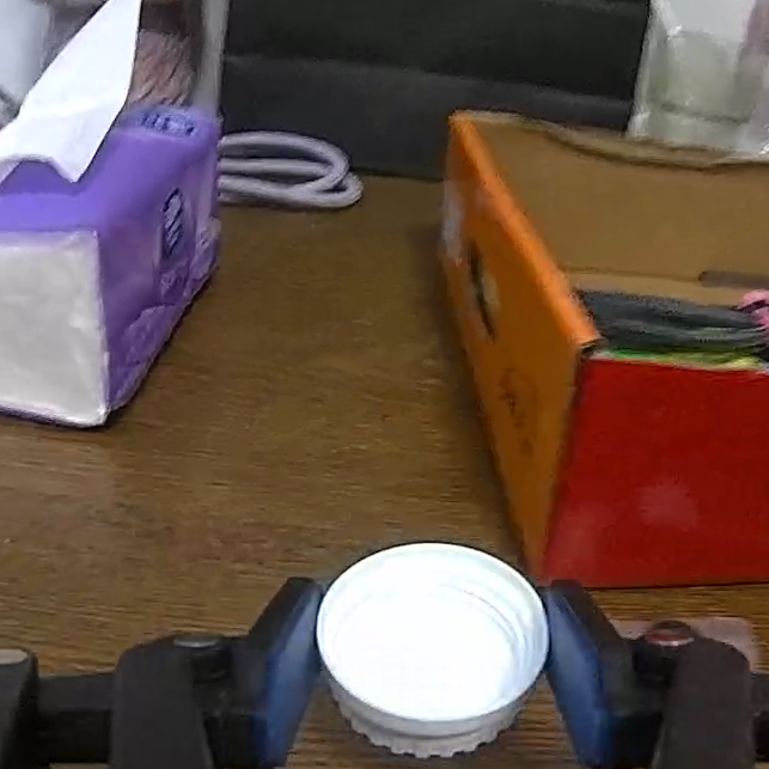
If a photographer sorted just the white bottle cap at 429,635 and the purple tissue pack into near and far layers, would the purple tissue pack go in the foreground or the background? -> the background
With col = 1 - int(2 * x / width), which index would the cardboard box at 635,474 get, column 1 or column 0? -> column 0
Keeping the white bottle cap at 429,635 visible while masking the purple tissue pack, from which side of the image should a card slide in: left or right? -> left
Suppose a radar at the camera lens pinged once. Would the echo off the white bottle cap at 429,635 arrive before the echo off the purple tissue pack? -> yes
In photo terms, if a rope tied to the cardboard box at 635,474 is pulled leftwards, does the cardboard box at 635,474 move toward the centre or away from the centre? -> toward the centre
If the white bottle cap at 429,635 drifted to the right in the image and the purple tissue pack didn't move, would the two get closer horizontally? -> no
